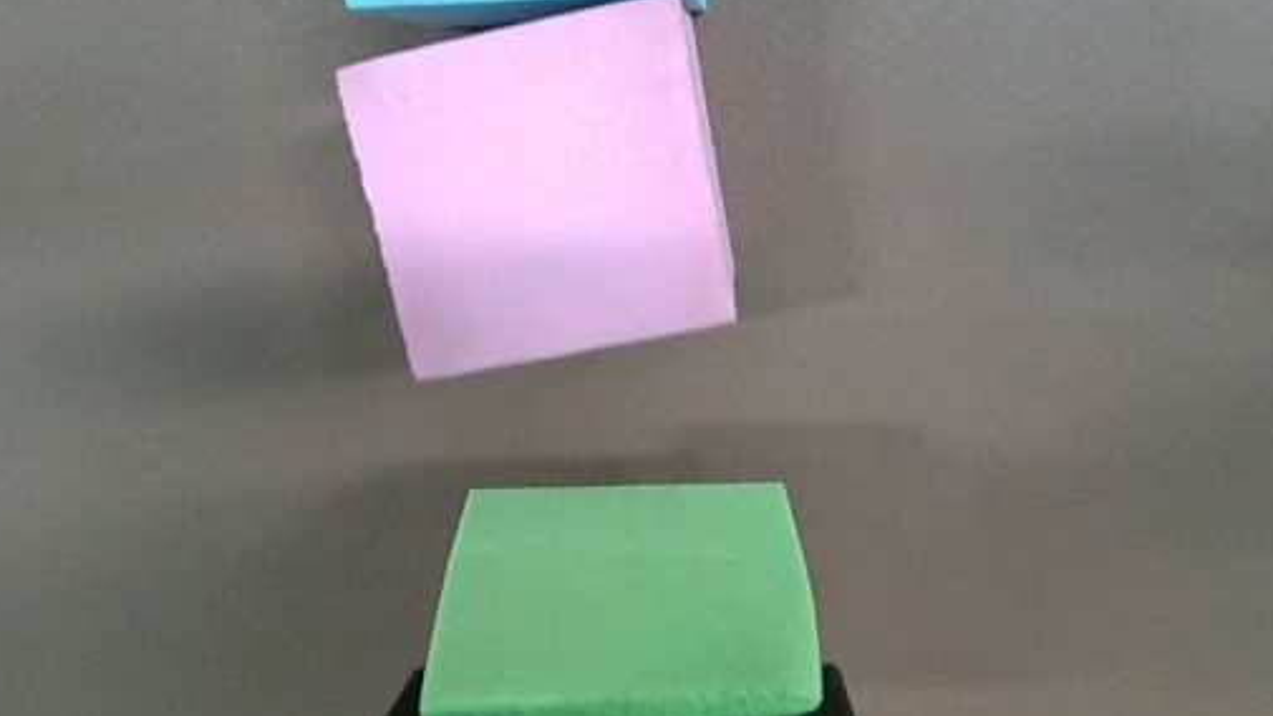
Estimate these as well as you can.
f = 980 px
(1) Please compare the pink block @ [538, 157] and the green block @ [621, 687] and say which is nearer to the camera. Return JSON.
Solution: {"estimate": "green block"}
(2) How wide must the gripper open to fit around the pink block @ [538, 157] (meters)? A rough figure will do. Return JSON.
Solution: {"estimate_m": 0.06}
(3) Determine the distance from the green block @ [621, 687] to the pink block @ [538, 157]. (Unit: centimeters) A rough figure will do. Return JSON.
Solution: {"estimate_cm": 9}
